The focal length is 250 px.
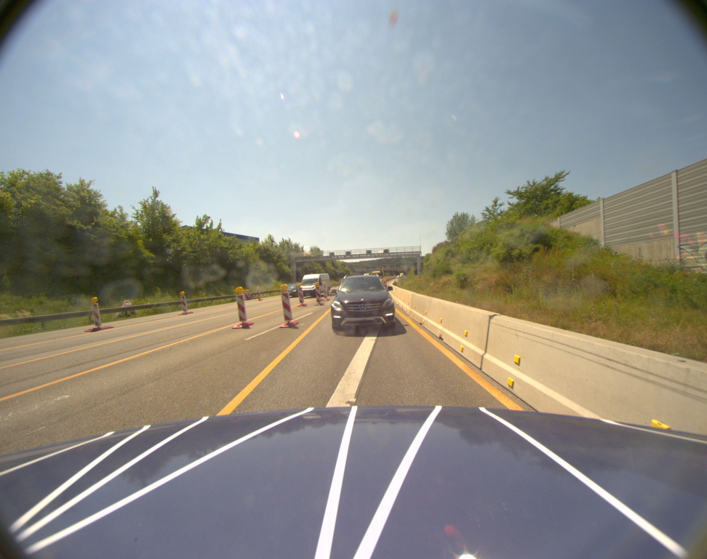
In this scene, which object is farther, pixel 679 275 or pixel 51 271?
pixel 51 271

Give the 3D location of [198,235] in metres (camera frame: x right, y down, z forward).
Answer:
(-19.57, -5.86, 31.16)

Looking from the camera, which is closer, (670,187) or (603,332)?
(603,332)

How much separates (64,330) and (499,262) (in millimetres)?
25269

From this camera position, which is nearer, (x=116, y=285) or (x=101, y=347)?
(x=101, y=347)

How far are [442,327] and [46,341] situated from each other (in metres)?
15.5

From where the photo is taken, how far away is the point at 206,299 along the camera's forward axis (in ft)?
78.0

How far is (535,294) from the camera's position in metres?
11.5

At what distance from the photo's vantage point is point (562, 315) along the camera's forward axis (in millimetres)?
7597

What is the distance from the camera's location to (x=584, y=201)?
2467 centimetres

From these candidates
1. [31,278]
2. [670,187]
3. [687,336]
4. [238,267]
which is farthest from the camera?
[238,267]

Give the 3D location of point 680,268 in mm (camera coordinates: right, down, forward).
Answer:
(13890, -561, 10595)

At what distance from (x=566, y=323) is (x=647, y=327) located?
61.1 inches

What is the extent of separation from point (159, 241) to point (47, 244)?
28.9 ft

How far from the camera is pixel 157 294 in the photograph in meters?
23.5

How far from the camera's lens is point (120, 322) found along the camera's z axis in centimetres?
1544

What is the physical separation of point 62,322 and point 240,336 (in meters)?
14.7

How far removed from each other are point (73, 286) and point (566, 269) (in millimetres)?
32356

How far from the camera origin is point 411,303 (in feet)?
33.1

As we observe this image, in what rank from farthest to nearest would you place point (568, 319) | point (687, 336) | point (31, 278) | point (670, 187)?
point (31, 278) → point (670, 187) → point (568, 319) → point (687, 336)

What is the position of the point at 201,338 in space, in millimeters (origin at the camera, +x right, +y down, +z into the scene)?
(-5227, 1922, 8464)

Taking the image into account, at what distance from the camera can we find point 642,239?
12.8 metres

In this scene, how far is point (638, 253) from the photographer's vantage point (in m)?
13.0
